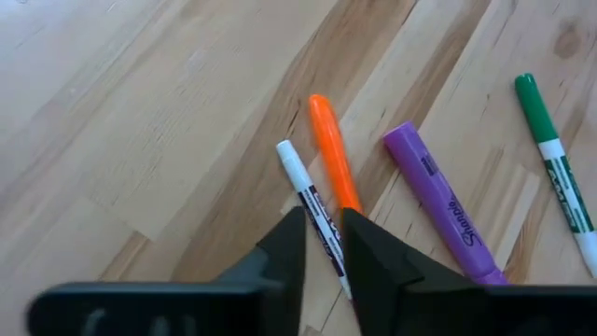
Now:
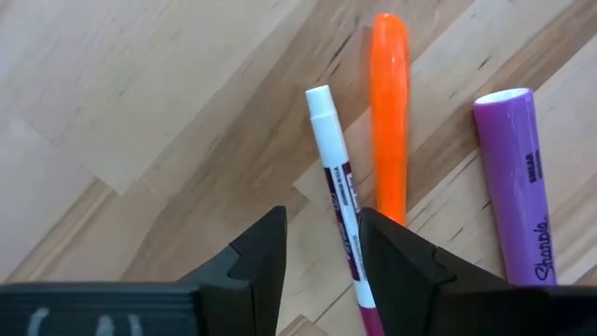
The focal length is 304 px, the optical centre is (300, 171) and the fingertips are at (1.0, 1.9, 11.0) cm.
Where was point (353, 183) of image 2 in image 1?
[320, 200]
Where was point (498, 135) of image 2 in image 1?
[402, 151]
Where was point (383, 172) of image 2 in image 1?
[338, 185]
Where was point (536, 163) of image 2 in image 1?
[429, 163]
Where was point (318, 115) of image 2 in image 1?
[286, 158]
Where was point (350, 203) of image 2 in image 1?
[320, 213]
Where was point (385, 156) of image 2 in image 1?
[337, 176]
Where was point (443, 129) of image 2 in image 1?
[371, 157]
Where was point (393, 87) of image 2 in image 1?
[331, 135]
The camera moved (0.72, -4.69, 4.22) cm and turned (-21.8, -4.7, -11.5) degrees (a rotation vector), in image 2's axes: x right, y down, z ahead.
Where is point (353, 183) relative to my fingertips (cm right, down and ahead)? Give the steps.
Same point in image 1: (320, 200)
Lens distortion: small
Corrected for the turn = (320, 200) rotated by (21.8, 4.7, 11.5) degrees = (352, 89)
Parallax in y = 89 − 183 = -94 px
Pixels from centre = 89 − 171 = -82 px
Depth = (focal length × move down − pixels from centre × move ahead) ÷ parallax = (304 × (-4.69) − (-82) × 4.22) ÷ (-94) = (-1425.76 − (-346.04)) ÷ (-94) = -1079.72 ÷ (-94) = 11.5 cm
Right of the camera = (x − centre x) × depth ÷ focal length = (353 − 300) × 11.5 ÷ 304 = 2.0 cm
Down from the camera = (y − centre y) × depth ÷ focal length = (183 − 171) × 11.5 ÷ 304 = 0.5 cm
Offset = (right, down, depth) − fingertips = (2.0, 0.5, 11.5) − (1.0, 1.9, 11.0) = (1.0, -1.4, 0.5) cm
Would the fingertips close on that exact spot? maybe
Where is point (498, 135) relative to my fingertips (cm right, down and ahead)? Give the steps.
Same point in image 1: (402, 151)
Lens distortion: small
Corrected for the turn = (402, 151) rotated by (21.8, 4.7, 11.5) degrees = (457, 51)
Parallax in y = 51 − 135 = -84 px
Pixels from centre = 51 − 171 = -120 px
Depth = (focal length × move down − pixels from centre × move ahead) ÷ parallax = (304 × (-4.69) − (-120) × 4.22) ÷ (-84) = (-1425.76 − (-506.4)) ÷ (-84) = -919.36 ÷ (-84) = 10.9 cm
Right of the camera = (x − centre x) × depth ÷ focal length = (498 − 300) × 10.9 ÷ 304 = 7.1 cm
Down from the camera = (y − centre y) × depth ÷ focal length = (135 − 171) × 10.9 ÷ 304 = -1.3 cm
Offset = (right, down, depth) − fingertips = (7.1, -1.3, 10.9) − (1.0, 1.9, 11.0) = (6.1, -3.2, -0.1) cm
Would the fingertips close on that exact spot? no
